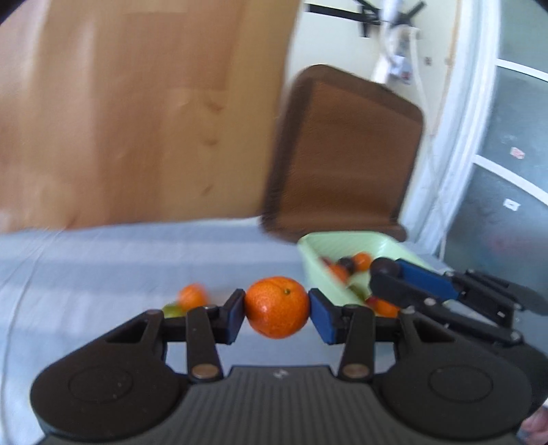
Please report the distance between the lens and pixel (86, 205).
32.2 cm

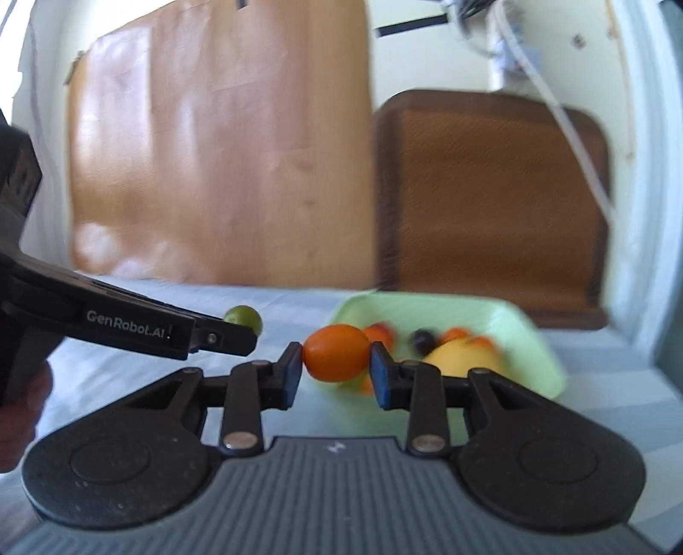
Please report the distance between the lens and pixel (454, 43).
34.8 cm

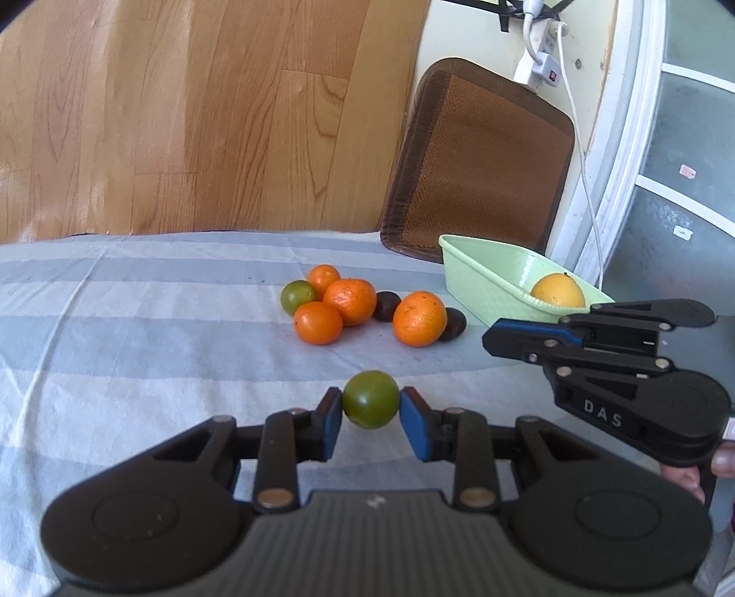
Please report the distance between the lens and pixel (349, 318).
24.3 cm

